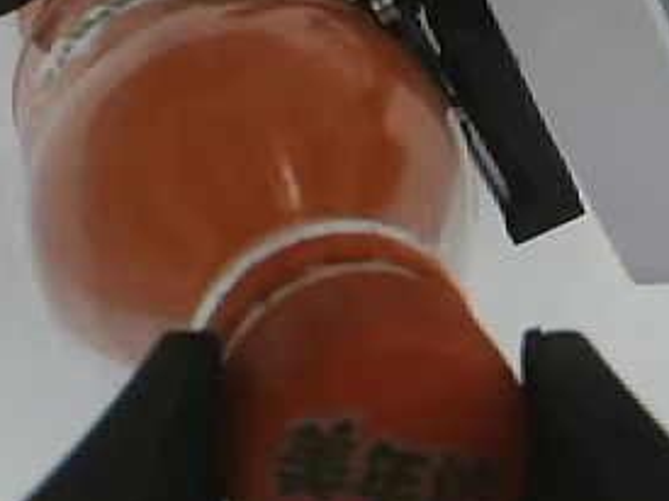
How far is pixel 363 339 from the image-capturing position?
10.6 centimetres

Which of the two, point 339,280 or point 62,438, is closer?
point 339,280

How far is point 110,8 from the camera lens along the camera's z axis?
0.190 m

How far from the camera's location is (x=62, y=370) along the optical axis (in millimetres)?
377

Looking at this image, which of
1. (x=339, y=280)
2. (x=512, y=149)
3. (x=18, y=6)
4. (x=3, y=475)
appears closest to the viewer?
(x=339, y=280)

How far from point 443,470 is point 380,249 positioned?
0.026 meters

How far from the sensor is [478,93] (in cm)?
24.6

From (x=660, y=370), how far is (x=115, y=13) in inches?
12.77

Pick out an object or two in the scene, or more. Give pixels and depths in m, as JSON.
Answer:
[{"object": "cap", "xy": [373, 463], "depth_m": 0.106}]

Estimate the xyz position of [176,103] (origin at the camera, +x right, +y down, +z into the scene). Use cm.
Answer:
(-2.1, -2.0, 15.9)

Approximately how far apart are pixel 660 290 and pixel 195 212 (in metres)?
0.315

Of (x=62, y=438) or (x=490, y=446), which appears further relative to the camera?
(x=62, y=438)

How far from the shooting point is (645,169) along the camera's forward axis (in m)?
0.177

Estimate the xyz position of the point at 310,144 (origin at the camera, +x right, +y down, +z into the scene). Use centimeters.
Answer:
(-0.3, -1.4, 15.7)

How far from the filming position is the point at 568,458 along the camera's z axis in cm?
9.4

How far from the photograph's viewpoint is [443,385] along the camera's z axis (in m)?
0.106

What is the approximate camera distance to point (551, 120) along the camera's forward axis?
0.176 m

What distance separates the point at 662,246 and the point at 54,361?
0.234 m
